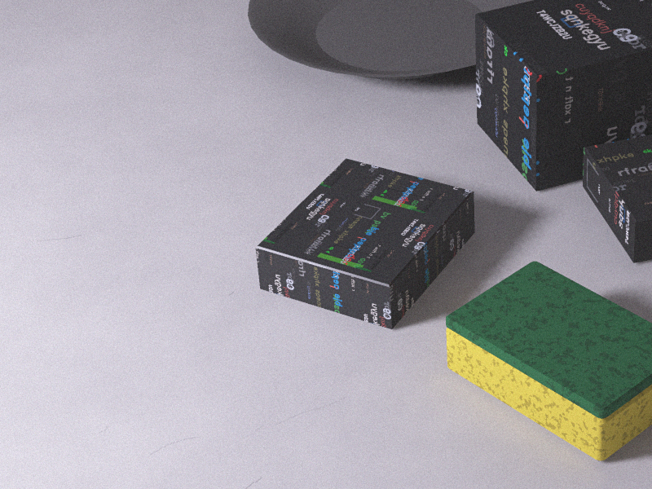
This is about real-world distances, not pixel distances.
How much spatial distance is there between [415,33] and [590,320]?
34.0 cm

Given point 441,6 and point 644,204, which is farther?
point 441,6

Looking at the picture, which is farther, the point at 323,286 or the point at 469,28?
the point at 469,28

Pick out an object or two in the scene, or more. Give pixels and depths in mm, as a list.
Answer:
- box (367,242): 834 mm

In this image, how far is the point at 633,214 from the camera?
838 millimetres

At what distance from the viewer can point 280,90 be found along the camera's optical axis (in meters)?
1.016

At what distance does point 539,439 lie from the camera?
74.9cm

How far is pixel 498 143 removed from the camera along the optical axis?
94.2 cm

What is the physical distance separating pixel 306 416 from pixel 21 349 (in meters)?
0.155

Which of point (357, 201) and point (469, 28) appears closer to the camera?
point (357, 201)

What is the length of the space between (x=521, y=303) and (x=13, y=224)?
29.9 cm

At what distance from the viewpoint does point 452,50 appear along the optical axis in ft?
3.388

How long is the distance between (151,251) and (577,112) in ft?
0.779

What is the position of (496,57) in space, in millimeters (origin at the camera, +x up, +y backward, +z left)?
(102, -911, -93)

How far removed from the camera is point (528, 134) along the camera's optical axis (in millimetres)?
896

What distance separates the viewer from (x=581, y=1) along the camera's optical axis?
3.047 feet

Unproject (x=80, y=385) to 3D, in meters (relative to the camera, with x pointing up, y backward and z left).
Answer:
(-0.068, -0.801, 0.117)

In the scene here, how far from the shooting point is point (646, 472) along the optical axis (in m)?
0.727
